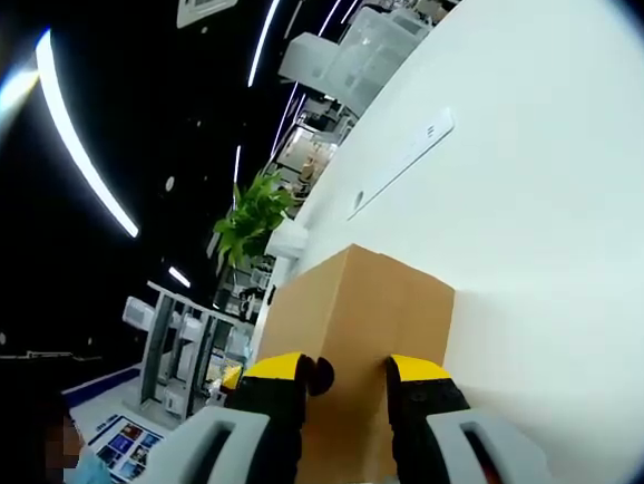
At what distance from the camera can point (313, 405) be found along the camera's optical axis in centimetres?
9.7

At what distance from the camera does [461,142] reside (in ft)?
0.78

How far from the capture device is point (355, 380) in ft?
0.35

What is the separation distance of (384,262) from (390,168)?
347 millimetres

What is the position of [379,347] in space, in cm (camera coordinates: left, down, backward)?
(-3.1, 5.8, -11.8)

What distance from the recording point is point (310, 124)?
538.9 cm

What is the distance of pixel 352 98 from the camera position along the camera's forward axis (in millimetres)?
3400

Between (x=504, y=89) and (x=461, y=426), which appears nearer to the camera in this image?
(x=461, y=426)

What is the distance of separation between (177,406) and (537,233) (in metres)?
2.49

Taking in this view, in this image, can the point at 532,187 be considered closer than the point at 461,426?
No

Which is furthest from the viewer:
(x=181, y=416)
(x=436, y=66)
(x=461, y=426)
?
(x=181, y=416)

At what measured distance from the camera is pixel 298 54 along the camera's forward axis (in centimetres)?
380.3

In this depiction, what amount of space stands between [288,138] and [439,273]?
20.090ft

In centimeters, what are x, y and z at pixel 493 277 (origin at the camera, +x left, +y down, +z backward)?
(-13.3, 2.6, -14.6)

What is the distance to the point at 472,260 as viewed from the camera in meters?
0.17

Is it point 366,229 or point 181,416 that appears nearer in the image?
point 366,229

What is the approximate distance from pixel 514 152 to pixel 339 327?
0.22 m

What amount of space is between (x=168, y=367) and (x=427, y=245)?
2.61m

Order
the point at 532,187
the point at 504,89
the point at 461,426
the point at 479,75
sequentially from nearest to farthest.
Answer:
the point at 461,426 → the point at 532,187 → the point at 504,89 → the point at 479,75

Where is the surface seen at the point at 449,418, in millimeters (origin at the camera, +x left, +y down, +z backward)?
(-38, 54, -49)

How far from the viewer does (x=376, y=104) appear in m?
0.81

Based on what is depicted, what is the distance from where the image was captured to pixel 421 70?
0.46 metres

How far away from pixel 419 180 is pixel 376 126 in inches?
17.54
